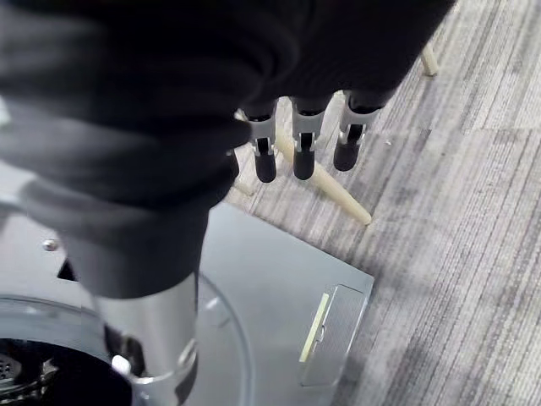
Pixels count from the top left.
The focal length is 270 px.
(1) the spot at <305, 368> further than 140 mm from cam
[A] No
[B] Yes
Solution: [B]
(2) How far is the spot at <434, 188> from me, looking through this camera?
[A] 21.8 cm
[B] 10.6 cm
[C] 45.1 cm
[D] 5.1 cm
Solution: [C]
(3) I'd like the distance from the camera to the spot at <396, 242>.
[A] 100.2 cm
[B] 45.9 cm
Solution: [B]
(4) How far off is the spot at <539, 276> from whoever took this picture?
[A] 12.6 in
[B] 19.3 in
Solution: [A]
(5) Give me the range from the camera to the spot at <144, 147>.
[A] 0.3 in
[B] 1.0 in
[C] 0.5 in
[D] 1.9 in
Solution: [D]
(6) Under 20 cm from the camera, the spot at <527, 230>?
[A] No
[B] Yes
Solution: [A]
